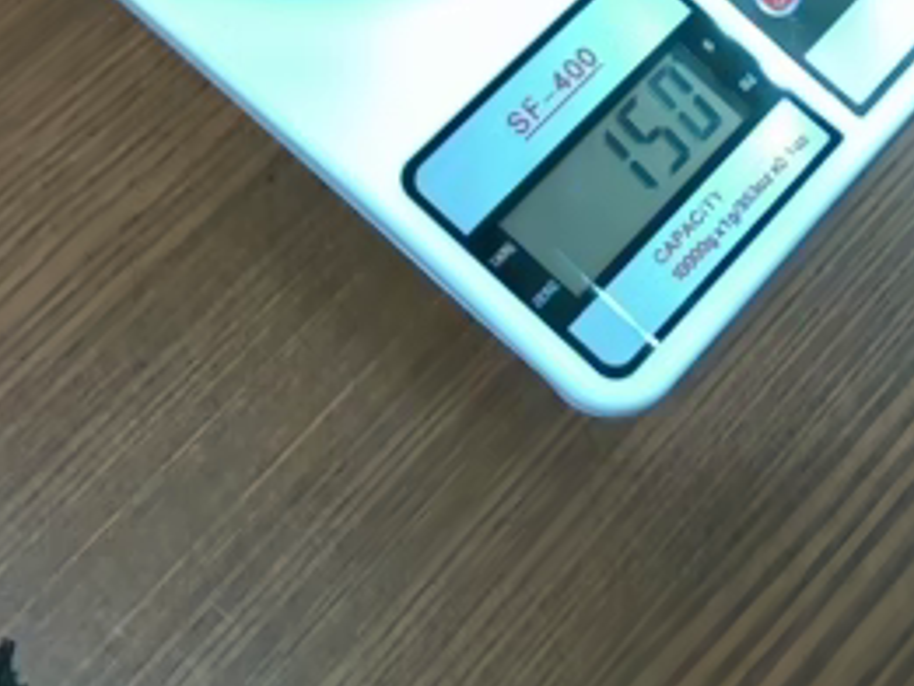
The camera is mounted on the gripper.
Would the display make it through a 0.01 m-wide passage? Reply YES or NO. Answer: NO
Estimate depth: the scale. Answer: 0.217 m
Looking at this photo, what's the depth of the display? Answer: 0.215 m
